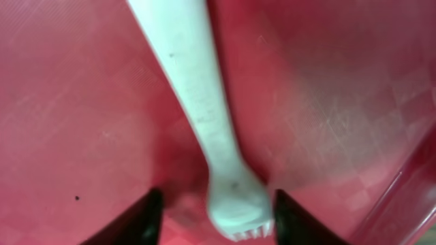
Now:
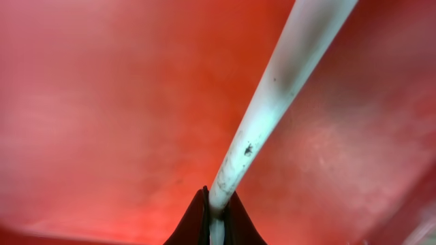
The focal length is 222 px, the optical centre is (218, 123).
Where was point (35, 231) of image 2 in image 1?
out of view
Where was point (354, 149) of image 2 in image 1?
[314, 130]
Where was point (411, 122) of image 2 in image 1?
[390, 83]
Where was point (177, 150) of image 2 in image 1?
[54, 158]
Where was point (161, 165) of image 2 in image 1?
[39, 181]
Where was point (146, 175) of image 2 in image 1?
[23, 197]
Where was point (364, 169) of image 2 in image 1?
[333, 157]
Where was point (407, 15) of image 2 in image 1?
out of view
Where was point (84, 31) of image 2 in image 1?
out of view
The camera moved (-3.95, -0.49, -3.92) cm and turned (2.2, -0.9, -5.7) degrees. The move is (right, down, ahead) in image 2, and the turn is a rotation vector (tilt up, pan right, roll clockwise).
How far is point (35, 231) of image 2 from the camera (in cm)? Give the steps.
Same point in image 1: out of view, so can't triangulate
Estimated depth ≈ 14.9 cm
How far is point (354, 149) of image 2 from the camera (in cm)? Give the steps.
Same point in image 1: (314, 130)
Lens distortion: small
With the camera's turn undone = (314, 130) rotated by (-2.2, 0.9, 5.7) degrees = (317, 148)
Shift in x = 317 - 354 = -37 px
Pixels from centre = 317 - 218 = 99 px
Depth = (focal length × move right - pixels from centre × move ahead) / shift = (222 × (-3.95) - 99 × (-3.92)) / (-37) = (-876.9 - (-388.08)) / (-37) = -488.82 / (-37) = 13.2 cm
